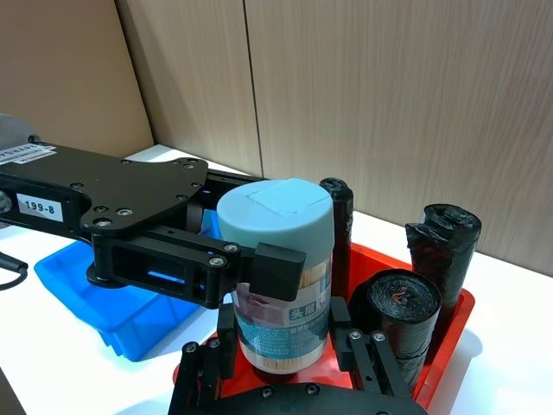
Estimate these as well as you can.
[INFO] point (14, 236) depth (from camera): 62.8cm
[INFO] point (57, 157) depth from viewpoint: 16.0cm
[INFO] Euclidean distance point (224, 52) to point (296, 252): 60.3cm
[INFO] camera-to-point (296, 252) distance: 11.4cm
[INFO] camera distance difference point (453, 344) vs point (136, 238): 16.8cm
